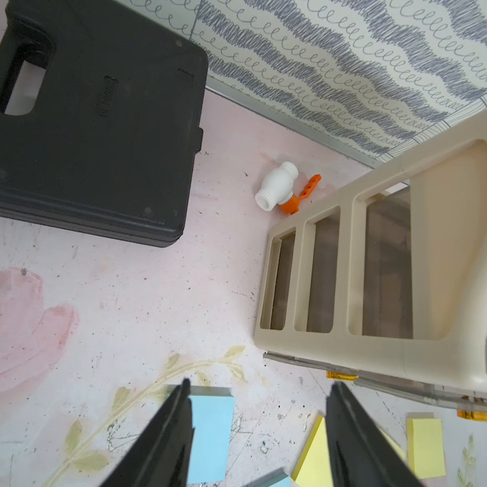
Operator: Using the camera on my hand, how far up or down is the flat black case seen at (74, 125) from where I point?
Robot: 6.2 centimeters up
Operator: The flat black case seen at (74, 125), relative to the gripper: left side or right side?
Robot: left
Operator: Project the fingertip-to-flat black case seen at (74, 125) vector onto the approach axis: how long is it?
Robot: 20.7 centimeters
